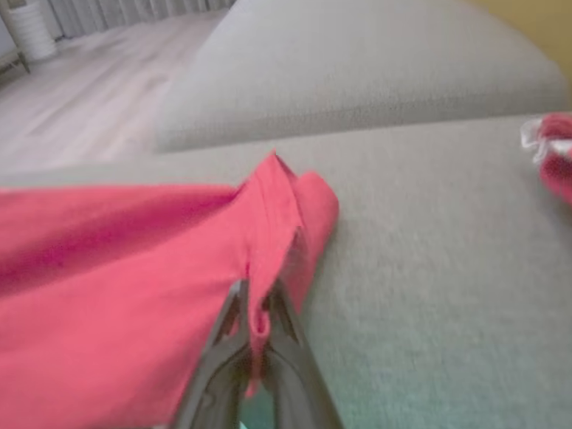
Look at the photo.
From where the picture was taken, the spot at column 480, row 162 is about 248 millimeters away.
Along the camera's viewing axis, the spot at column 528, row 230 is 190 millimeters out.
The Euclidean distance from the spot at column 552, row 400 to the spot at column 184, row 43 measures 2688 millimeters.
